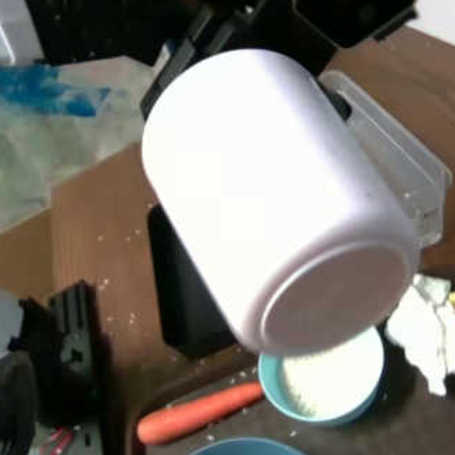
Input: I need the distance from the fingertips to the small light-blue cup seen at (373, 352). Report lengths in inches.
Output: 14.1
